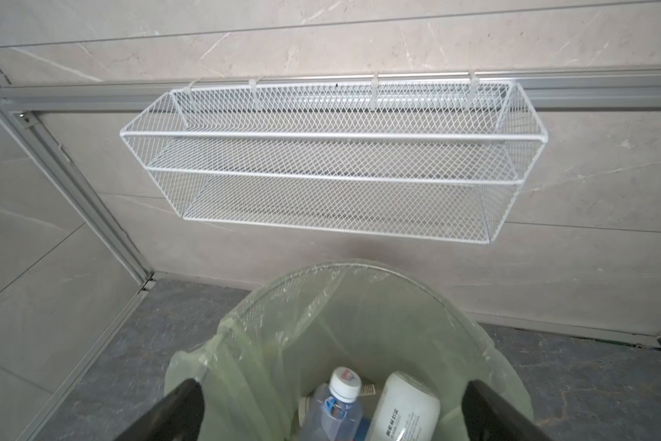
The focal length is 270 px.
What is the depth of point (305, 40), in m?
0.319
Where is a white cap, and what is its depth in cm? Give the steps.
Position in the image: (344, 381)
Opposite edges: (330, 379), (360, 390)
Size in the image = sqrt((360 - 330)**2 + (390 - 379)**2) = 32 px
Actual size ~ 3.8 cm
Depth = focal length * actual size / size in the image = 270 * 3.8 / 32 = 32.1 cm
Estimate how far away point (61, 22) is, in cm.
36.3
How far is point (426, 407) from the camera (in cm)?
29.8
